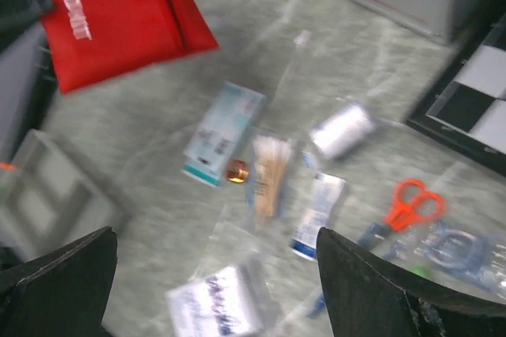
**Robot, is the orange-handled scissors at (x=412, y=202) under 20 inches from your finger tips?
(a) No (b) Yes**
b

